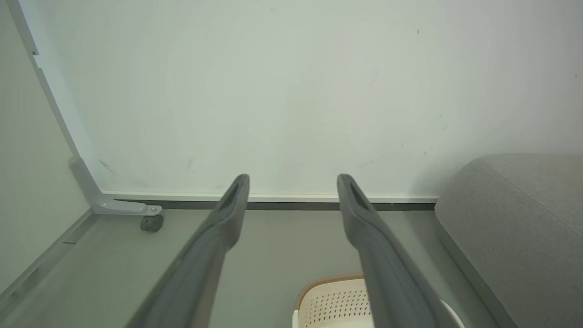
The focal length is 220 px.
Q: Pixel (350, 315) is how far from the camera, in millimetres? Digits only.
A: 513
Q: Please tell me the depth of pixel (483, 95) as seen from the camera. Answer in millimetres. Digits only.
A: 615
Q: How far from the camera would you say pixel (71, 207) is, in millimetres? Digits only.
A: 565
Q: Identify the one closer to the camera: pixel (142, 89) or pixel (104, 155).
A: pixel (142, 89)
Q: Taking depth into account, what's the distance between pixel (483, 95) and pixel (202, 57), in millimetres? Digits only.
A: 780
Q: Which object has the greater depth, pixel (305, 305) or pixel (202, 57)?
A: pixel (202, 57)
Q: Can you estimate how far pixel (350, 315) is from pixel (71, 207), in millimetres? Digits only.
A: 786
